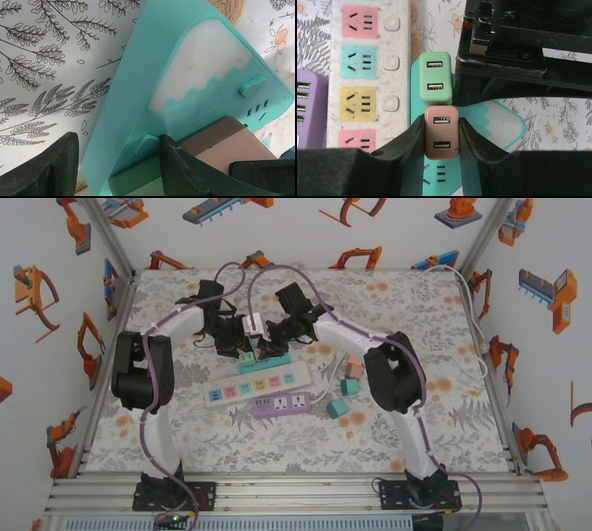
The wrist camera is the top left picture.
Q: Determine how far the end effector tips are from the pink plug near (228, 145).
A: The fingertips are 6.0 cm from the pink plug near (228, 145).
